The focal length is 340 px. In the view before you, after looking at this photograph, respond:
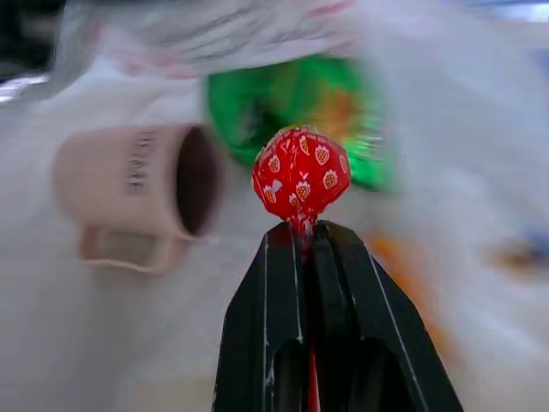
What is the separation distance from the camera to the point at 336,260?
0.244 ft

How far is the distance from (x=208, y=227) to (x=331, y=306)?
0.615ft

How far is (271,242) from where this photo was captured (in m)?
0.08

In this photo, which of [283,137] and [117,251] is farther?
[117,251]

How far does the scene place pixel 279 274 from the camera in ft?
0.22

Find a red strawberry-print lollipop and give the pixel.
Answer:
[300, 174]

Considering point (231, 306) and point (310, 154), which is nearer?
point (231, 306)

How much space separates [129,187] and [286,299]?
0.553 feet

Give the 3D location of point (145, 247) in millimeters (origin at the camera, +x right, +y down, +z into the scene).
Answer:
(-86, 29, 233)

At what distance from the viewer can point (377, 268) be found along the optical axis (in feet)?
0.23

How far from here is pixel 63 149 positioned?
8.91 inches

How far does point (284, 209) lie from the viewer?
3.71 inches

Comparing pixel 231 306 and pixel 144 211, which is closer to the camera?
pixel 231 306

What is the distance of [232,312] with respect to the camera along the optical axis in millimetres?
63

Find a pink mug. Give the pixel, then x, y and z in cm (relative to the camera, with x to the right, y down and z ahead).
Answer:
[141,184], at (-7.6, -1.3, 20.1)

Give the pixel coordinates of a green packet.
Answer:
(292, 106)

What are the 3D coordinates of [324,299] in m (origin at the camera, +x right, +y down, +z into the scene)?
(0.010, 0.017, 0.063)

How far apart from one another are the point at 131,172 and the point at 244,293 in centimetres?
16.3

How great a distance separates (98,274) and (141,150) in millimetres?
91

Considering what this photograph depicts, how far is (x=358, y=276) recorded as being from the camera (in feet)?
0.22
